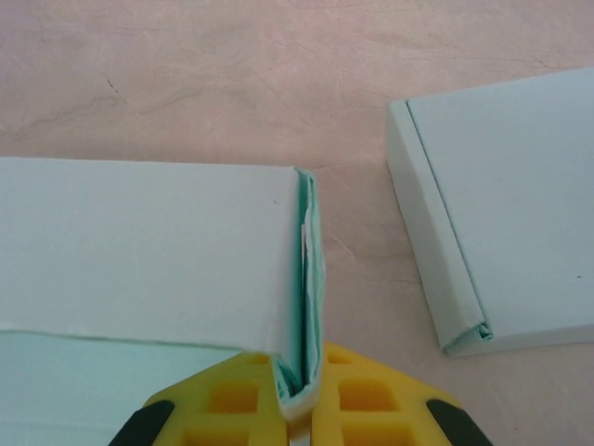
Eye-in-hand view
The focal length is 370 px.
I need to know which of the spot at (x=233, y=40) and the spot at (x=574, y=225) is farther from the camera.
spot at (x=233, y=40)
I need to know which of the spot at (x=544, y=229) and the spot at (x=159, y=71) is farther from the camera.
spot at (x=159, y=71)
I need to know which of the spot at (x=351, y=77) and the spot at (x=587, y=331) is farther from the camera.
spot at (x=351, y=77)
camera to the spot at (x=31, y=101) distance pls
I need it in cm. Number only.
25.3
